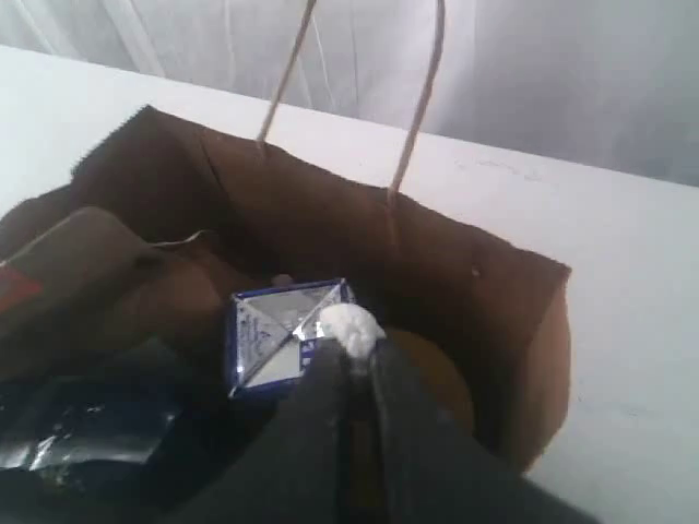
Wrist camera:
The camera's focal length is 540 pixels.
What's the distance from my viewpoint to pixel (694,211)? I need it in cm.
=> 52.6 cm.
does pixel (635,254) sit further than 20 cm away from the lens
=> Yep.
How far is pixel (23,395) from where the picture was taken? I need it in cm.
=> 17.4 cm.
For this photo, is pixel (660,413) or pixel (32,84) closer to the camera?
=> Pixel (660,413).
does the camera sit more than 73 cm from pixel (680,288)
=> Nope.
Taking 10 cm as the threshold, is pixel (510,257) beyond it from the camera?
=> Yep.
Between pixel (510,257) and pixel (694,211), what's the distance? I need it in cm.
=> 43.2 cm.
